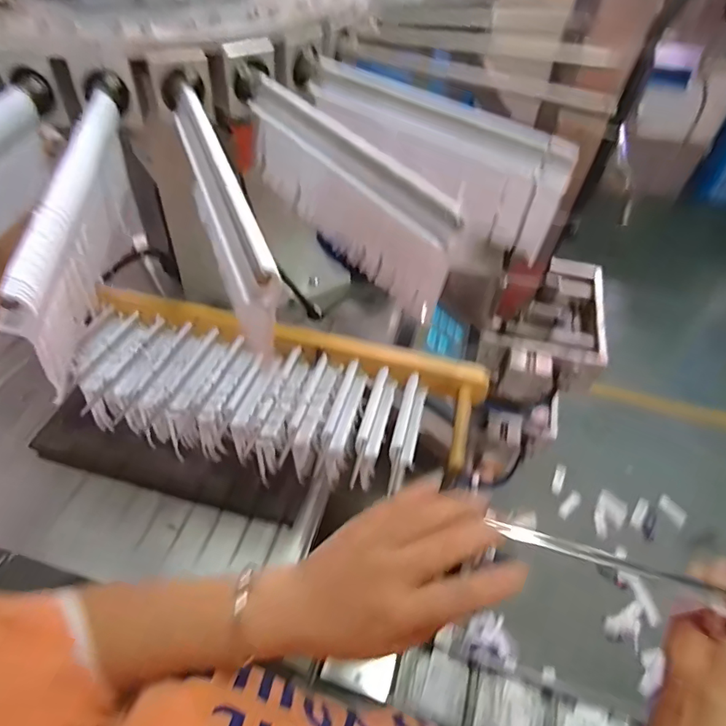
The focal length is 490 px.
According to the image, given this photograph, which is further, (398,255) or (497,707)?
(497,707)

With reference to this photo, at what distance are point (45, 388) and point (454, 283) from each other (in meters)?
0.563

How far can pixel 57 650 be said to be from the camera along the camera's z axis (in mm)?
272

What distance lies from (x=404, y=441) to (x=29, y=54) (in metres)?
0.379

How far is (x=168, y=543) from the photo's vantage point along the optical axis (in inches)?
17.40

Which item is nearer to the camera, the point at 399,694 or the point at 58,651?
the point at 58,651

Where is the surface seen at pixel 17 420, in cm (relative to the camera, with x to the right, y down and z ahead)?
(-37.9, 6.5, 50.3)

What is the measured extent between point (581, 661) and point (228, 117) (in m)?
1.405

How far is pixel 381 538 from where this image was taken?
28.0 centimetres

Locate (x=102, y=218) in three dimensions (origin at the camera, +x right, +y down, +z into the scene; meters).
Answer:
(-0.362, -0.197, 0.668)

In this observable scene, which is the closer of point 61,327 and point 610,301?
point 61,327

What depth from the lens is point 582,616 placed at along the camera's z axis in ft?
4.055

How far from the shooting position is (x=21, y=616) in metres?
0.279

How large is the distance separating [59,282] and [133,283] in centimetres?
45.7

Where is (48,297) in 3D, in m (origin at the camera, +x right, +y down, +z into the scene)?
(-0.150, -0.030, 0.223)

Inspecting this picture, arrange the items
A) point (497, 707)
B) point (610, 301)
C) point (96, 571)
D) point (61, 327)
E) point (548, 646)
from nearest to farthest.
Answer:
point (61, 327) → point (96, 571) → point (497, 707) → point (548, 646) → point (610, 301)

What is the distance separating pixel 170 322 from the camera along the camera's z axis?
46.8cm

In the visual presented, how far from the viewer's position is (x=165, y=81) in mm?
354

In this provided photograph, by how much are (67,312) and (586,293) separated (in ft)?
3.290

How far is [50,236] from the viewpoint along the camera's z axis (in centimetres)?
23.2

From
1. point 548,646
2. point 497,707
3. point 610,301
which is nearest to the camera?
point 497,707

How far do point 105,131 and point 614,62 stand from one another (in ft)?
1.681

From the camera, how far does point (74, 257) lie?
25.8 centimetres
